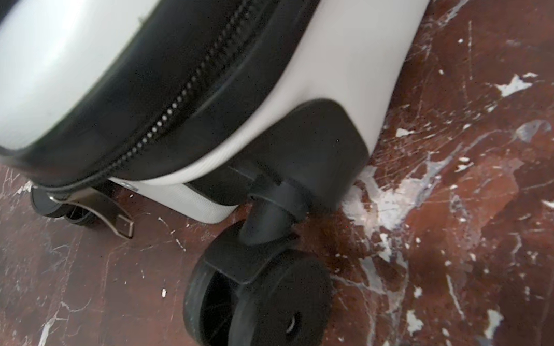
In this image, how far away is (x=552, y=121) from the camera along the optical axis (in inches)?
6.29

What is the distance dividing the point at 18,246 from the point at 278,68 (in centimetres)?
40.8

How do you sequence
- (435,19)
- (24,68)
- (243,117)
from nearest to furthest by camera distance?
(24,68) < (243,117) < (435,19)

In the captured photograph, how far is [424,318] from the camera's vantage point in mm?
153

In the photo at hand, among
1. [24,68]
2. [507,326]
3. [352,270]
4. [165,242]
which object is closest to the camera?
[24,68]

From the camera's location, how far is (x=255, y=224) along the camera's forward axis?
5.77 inches

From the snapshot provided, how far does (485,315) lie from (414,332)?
2.7 cm

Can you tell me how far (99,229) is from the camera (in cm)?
29.9

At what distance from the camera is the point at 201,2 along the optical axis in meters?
0.080

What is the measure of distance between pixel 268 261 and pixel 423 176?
0.089 m

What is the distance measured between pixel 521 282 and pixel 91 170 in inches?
6.21

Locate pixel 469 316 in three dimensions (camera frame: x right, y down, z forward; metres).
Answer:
(0.076, 0.053, 0.146)

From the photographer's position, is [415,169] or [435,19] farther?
[435,19]

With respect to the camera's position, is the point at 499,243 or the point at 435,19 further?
the point at 435,19

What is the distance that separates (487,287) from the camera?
147 mm

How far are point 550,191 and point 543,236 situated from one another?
1.8 centimetres

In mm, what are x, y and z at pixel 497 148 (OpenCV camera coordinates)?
(97, -10, 166)

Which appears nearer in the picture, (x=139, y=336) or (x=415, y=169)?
(x=415, y=169)

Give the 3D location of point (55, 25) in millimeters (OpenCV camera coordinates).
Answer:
(-47, -29, 71)

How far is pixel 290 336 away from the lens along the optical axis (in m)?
0.152

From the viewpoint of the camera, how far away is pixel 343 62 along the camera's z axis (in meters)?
0.129

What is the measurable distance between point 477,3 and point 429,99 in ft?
0.189

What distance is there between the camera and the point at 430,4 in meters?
0.215
